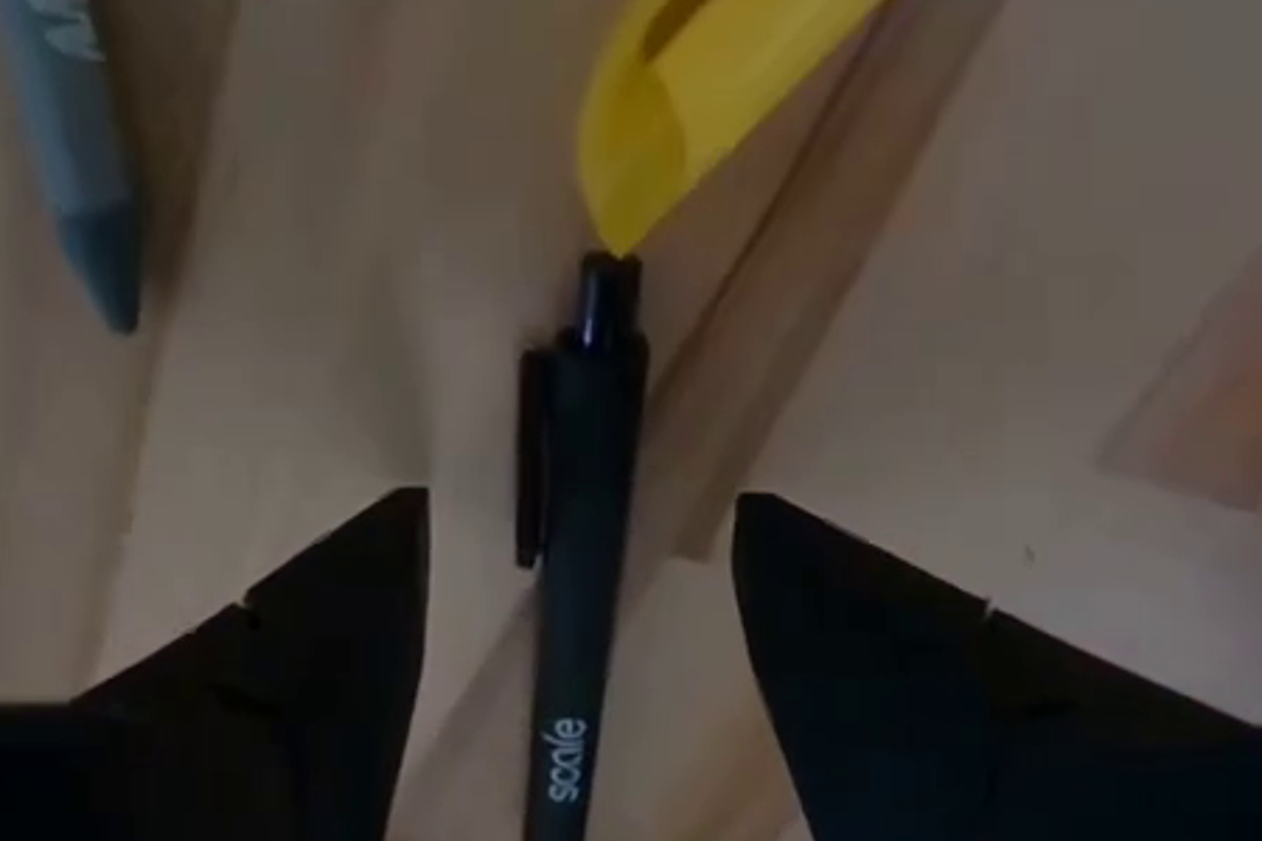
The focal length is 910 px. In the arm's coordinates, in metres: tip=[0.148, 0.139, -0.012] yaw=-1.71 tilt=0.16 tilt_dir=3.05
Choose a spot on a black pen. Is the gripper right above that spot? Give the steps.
Black pen: at (581, 374)
Where the gripper would land: (600, 540)
Error right in the image ≈ -0.002 m
Error up in the image ≈ 0.023 m
Image right, in the arm's axes = (cos(yaw), sin(yaw)) = (cos(-1.71), sin(-1.71)) = (-0.139, -0.990)
Image up, in the arm's axes = (-sin(yaw), cos(yaw)) = (0.990, -0.139)
Move = error right × image right + error up × image up = -0.002 × (-0.139, -0.990) + 0.023 × (0.990, -0.139) = (0.023, -0.001) m
Target = tip + move = (0.148, 0.139) + (0.023, -0.001) = (0.171, 0.138) m
Length of the move = √(0.023² + (-0.001)²) = 0.023 m
Lined up (within 0.02 m)? 0.023 ≥ 0.02, so no
